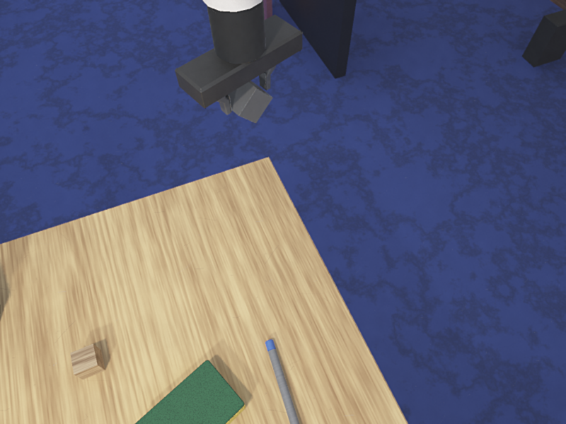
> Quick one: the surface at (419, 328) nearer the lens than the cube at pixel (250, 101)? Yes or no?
no
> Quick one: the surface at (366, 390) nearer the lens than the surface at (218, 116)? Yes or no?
yes
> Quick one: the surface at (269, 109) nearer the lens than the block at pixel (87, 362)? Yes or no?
no
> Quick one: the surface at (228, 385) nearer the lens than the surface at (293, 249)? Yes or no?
yes
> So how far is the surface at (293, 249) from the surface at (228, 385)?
20.9 cm
